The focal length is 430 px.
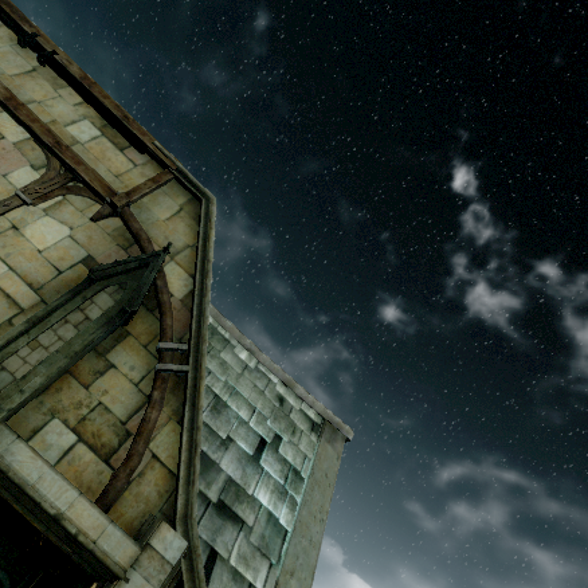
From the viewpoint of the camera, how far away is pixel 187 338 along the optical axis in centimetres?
830

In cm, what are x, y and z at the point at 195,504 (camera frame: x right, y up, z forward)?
(-155, -323, 695)

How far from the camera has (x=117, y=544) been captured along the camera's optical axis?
20.4 ft

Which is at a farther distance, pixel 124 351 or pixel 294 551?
pixel 294 551

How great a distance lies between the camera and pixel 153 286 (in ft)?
27.6

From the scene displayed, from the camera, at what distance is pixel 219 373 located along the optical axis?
1001cm

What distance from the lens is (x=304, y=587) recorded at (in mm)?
8084

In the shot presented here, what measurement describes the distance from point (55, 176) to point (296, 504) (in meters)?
8.15

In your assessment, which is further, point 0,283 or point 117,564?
point 0,283

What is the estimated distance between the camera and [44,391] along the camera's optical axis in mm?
6737

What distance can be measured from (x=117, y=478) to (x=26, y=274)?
369cm

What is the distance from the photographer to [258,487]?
8764mm

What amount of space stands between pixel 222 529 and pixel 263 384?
3.61 m

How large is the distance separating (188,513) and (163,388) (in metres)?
1.96

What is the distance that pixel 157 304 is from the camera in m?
8.27

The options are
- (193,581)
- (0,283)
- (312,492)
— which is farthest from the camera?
(312,492)

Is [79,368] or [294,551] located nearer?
[79,368]

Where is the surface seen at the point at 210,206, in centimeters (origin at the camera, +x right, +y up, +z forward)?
(-197, 205, 976)

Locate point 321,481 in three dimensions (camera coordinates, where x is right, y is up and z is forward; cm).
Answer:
(58, -415, 1000)

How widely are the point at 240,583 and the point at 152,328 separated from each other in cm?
444

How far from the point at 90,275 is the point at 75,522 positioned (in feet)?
11.9

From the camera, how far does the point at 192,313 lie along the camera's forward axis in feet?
27.8

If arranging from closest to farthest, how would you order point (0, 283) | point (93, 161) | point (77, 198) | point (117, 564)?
point (117, 564), point (0, 283), point (77, 198), point (93, 161)
